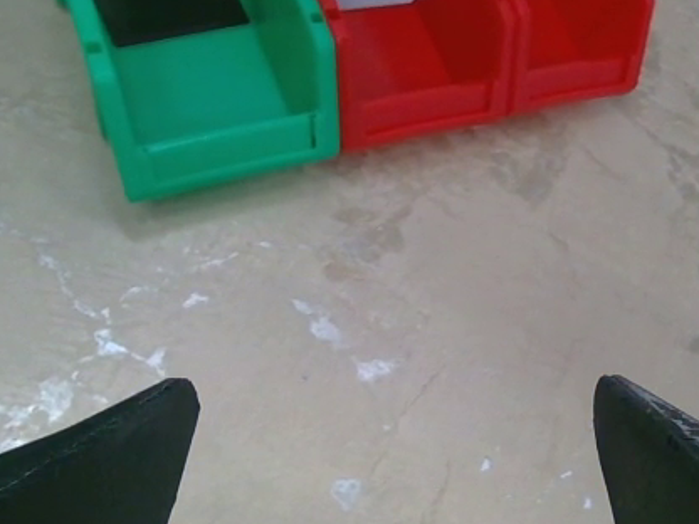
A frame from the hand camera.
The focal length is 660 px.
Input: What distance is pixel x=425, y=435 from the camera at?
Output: About 37.5 cm.
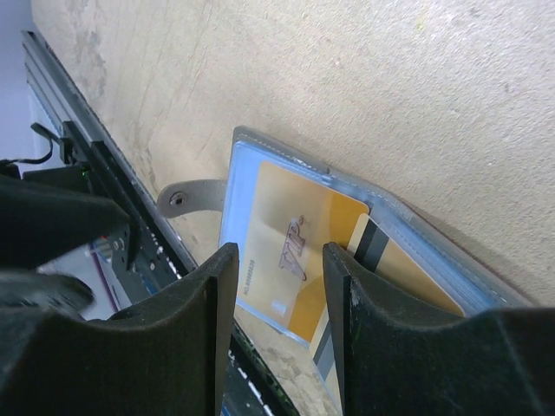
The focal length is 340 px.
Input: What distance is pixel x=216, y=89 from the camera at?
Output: About 19.9 cm.
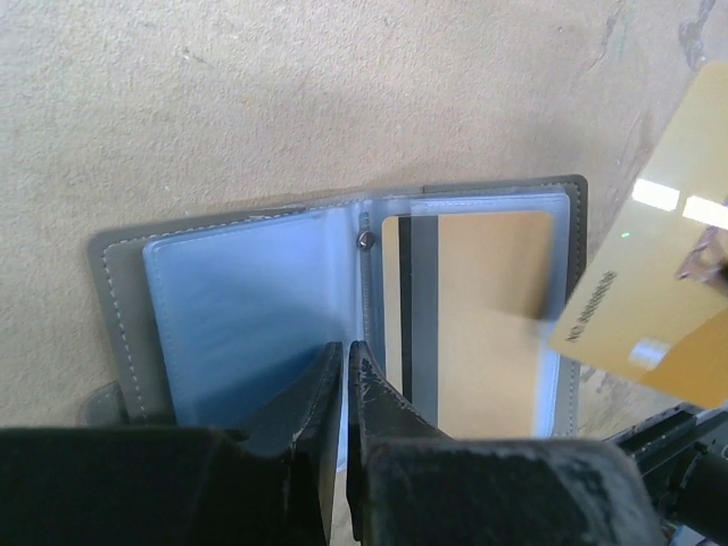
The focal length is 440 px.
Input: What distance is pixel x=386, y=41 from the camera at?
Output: About 14.0 cm.
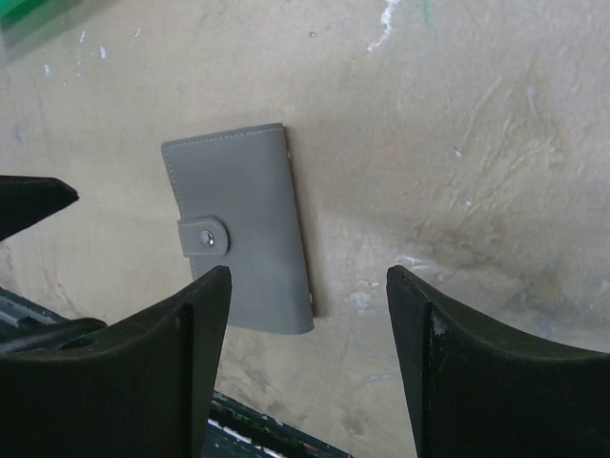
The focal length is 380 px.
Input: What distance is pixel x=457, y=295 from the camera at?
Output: About 16.0 cm.
